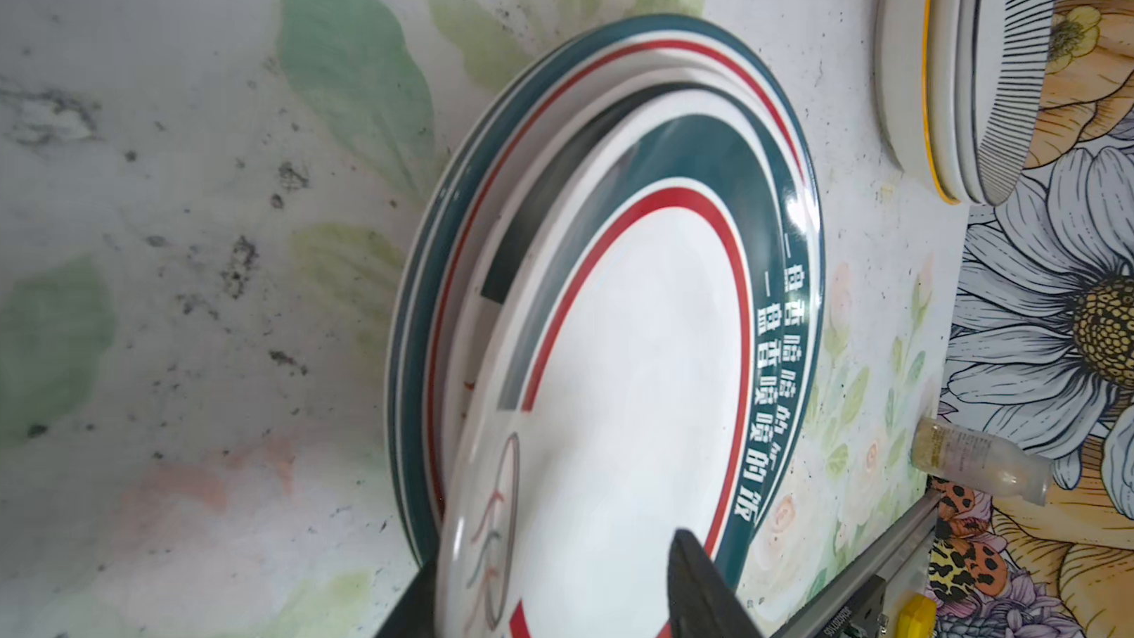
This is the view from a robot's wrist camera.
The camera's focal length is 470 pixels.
Operator: Which half of the photo would a careless crop have to discard to lose the small bottle @ (x=978, y=463), left or right?
Robot: right
Operator: If you kept only the pixel columns with index below width / 2, would the small bottle @ (x=978, y=463) still be visible?
Robot: no
